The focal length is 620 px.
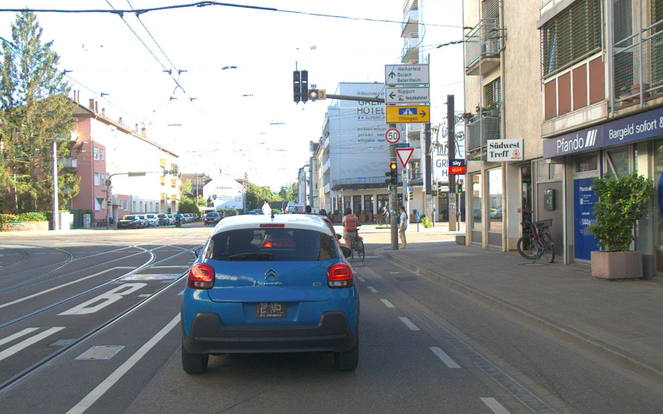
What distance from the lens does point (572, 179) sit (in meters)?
14.7

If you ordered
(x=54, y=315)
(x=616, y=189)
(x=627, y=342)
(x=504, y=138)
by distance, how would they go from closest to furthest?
(x=627, y=342) < (x=54, y=315) < (x=616, y=189) < (x=504, y=138)

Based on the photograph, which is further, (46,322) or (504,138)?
(504,138)

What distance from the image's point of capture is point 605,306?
28.5 feet

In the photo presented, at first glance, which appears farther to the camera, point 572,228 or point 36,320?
point 572,228

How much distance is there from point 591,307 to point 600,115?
16.0 ft

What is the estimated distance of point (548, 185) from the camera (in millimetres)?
16124

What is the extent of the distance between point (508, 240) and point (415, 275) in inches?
205

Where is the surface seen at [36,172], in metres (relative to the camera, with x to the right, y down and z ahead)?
(-32.51, -3.63, 68.48)

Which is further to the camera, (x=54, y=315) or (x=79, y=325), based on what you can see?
(x=54, y=315)

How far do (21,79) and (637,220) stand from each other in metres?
62.3

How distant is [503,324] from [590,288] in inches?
110

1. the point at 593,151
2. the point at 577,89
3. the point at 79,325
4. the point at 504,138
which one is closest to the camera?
the point at 79,325

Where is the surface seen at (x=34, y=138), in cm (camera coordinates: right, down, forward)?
(-2835, -625, 5923)

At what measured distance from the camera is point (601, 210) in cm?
1167

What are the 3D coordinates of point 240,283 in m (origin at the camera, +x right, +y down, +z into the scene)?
(-0.82, 0.66, 5.59)

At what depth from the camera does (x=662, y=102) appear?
1008 cm

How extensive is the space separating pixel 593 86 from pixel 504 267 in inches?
169

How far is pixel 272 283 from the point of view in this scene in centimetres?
556

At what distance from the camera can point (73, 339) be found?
7.52 m

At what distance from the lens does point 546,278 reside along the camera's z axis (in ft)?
39.2

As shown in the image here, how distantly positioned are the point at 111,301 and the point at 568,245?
10.3m

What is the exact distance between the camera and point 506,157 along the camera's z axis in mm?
17687
